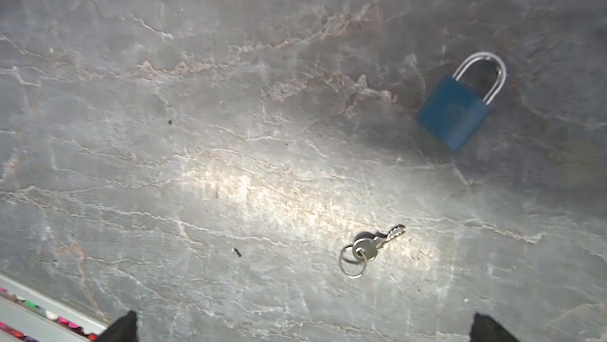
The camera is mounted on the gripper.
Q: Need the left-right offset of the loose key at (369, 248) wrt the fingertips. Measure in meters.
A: right: 0.038 m
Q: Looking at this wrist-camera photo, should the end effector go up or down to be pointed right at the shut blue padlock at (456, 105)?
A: up
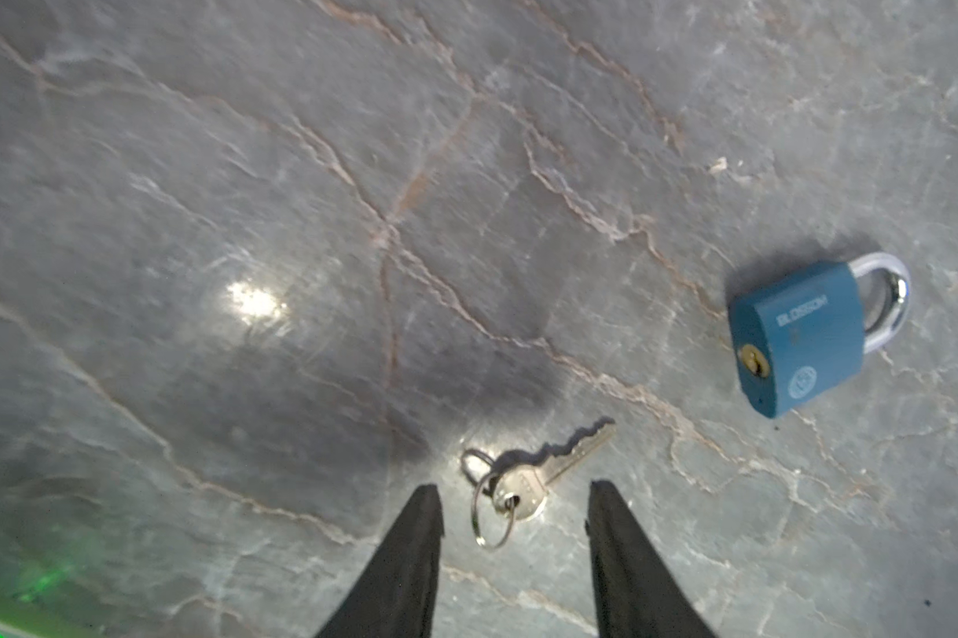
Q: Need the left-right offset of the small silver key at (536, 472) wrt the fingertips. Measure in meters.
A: right: 0.010 m
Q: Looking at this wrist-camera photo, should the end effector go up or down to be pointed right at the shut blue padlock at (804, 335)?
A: up
